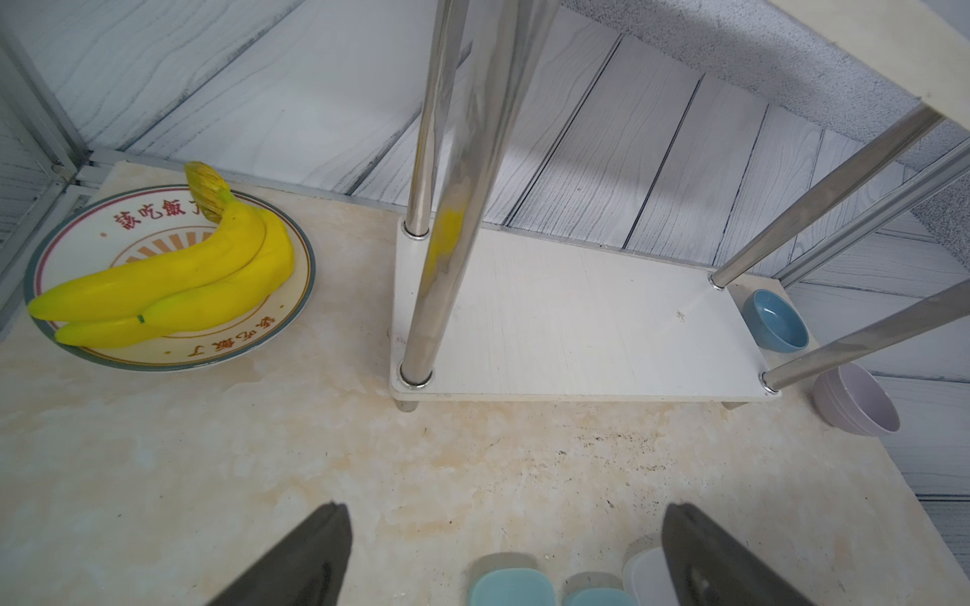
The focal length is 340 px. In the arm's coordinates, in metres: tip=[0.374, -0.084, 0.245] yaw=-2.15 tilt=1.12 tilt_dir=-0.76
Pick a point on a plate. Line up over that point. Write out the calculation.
Plate: at (139, 223)
Going straight down, the gripper lands at: (397, 557)
Error right in the picture ~ -0.278 m
Error up in the picture ~ 0.242 m
Picture right, in the arm's axes = (cos(yaw), sin(yaw)) = (cos(-2.15), sin(-2.15)) = (-0.547, -0.837)
Picture up, in the arm's axes = (-sin(yaw), cos(yaw)) = (0.837, -0.547)
Move = error right * picture right + error up * picture up = -0.278 * (-0.547, -0.837) + 0.242 * (0.837, -0.547) = (0.355, 0.100) m
New position = tip + move = (0.374, -0.084) + (0.355, 0.100) = (0.729, 0.016) m
Distance to move = sqrt(0.355**2 + 0.100**2) = 0.369 m
Lined up before the move (within 0.02 m)? 0.369 >= 0.02, so no
